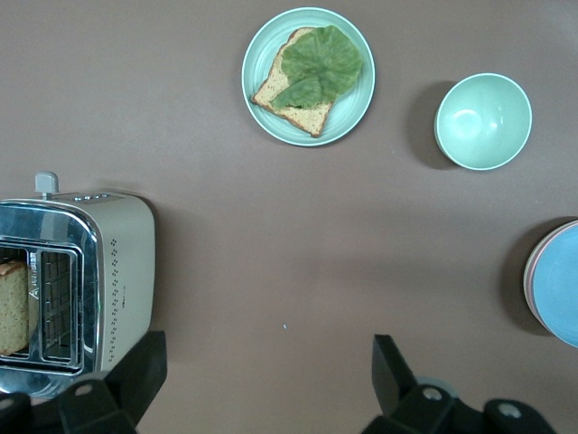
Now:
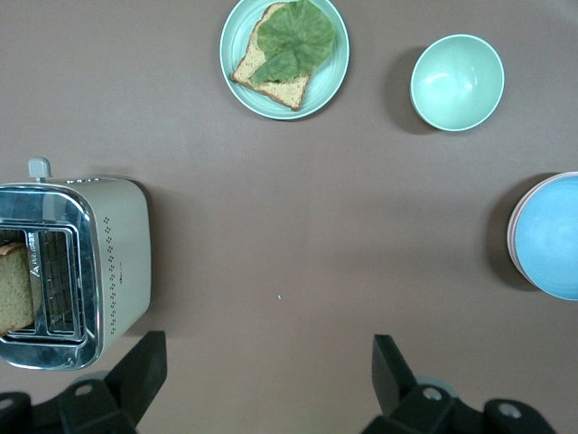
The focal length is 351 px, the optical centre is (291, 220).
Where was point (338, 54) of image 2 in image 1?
[362, 83]
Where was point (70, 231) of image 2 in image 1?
[75, 254]
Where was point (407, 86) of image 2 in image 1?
[432, 120]
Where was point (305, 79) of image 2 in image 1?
[328, 106]
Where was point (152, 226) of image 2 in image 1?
[157, 245]
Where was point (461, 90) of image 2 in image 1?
[485, 129]
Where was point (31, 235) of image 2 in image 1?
[33, 255]
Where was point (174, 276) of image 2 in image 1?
[177, 298]
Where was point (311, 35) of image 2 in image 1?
[336, 63]
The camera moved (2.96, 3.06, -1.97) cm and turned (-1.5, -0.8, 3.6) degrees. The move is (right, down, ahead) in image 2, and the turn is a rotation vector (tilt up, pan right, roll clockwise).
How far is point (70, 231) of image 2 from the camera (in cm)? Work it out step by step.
Match in image 1: (75, 254)
Lens distortion: small
Without the rotation = (75, 254) rotated by (1.5, 0.8, -3.6) degrees = (84, 258)
Shift in y = 258 - 231 = 27 px
Pixels from centre = 258 - 220 = 38 px
Depth = (focal length * move down - pixels from centre * move ahead) / shift = (351 * 3.06 - 38 * (-1.97)) / 27 = (1074.06 - (-74.86)) / 27 = 1148.92 / 27 = 42.6 cm
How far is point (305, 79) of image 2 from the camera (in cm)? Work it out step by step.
Match in image 1: (328, 106)
Lens distortion: small
Without the rotation = (328, 106) rotated by (1.5, 0.8, -3.6) degrees = (326, 93)
Shift in x = 326 - 305 = 21 px
Pixels from centre = 326 - 291 = 35 px
Depth = (focal length * move right - pixels from centre * move ahead) / shift = (351 * 2.96 - 35 * (-1.97)) / 21 = (1038.96 - (-68.95)) / 21 = 1107.91 / 21 = 52.8 cm
